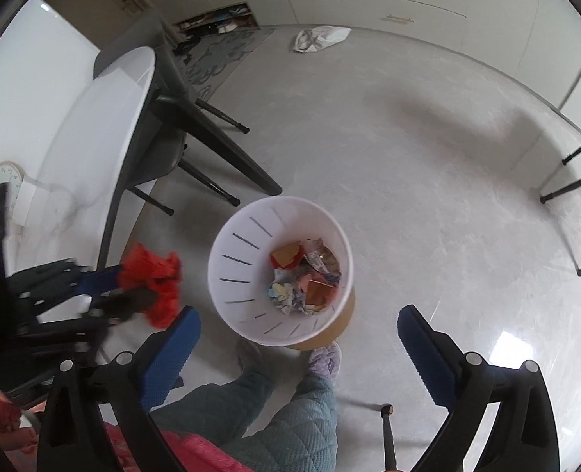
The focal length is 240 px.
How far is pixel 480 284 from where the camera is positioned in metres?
0.69

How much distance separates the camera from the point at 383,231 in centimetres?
86.0

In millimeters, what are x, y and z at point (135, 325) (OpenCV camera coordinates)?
(-904, 512, 1122)

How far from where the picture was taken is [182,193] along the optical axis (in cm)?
121.8

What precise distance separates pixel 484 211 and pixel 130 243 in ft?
6.17

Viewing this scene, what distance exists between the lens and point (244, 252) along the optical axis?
50.3 centimetres

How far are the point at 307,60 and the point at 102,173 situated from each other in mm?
1423

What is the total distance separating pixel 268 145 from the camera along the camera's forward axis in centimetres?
111.7

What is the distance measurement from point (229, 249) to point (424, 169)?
0.83m

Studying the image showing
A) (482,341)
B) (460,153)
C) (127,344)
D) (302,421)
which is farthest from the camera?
(127,344)

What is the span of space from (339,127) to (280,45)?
970mm

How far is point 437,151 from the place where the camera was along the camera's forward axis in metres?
0.85

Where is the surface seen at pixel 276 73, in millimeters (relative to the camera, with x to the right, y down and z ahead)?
(-96, -1007, 1251)

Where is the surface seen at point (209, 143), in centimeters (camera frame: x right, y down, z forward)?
(-23.1, -26.3, 62.9)

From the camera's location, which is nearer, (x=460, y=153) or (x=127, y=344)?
(x=460, y=153)

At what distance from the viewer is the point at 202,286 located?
105.2 centimetres

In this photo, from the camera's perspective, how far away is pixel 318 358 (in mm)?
777

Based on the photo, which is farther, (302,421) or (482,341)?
(482,341)

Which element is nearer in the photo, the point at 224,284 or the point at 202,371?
the point at 224,284

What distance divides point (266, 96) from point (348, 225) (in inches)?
35.21

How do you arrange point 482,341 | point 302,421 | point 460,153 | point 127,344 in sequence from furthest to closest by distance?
point 127,344
point 460,153
point 482,341
point 302,421

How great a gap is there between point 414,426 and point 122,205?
1828 millimetres

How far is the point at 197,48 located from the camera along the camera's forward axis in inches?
68.10
